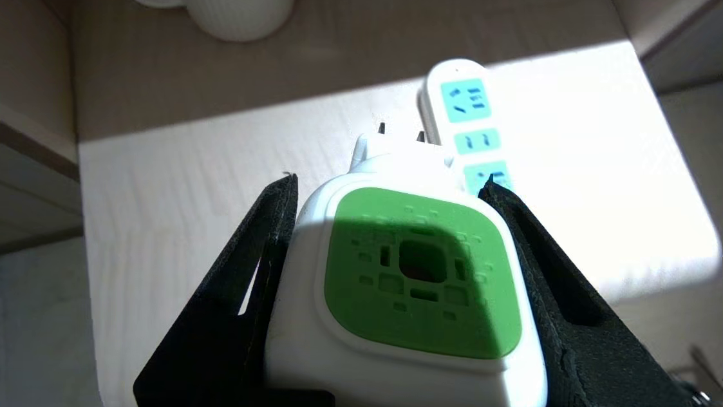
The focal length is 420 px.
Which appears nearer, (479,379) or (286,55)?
(479,379)

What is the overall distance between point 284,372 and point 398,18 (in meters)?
0.343

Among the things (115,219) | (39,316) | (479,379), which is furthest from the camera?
(39,316)

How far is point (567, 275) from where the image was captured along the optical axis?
97 mm

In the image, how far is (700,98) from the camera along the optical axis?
1110 millimetres

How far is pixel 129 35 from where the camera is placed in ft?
1.102

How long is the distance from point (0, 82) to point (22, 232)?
2.830 ft

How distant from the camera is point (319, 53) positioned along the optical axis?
0.344m

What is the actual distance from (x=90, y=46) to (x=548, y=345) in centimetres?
38.8

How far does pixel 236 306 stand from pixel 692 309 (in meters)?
1.277

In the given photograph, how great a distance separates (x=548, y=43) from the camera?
0.358m

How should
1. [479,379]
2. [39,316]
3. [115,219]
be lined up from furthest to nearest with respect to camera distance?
[39,316] > [115,219] > [479,379]

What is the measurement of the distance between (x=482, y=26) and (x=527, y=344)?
0.340 meters

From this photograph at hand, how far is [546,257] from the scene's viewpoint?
103 mm

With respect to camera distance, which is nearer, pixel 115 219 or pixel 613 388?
pixel 613 388

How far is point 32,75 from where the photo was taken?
0.271 m

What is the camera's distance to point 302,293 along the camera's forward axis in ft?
0.257

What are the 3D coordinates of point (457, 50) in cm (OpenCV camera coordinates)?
(7.9, -12.7, 35.1)

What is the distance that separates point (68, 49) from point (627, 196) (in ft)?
1.475

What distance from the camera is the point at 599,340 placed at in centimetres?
8.2

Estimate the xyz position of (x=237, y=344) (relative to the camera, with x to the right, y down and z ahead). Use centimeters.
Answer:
(-2.3, 2.6, 7.8)

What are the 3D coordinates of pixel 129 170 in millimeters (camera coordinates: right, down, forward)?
(-172, -25, 306)

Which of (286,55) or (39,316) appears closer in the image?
(286,55)
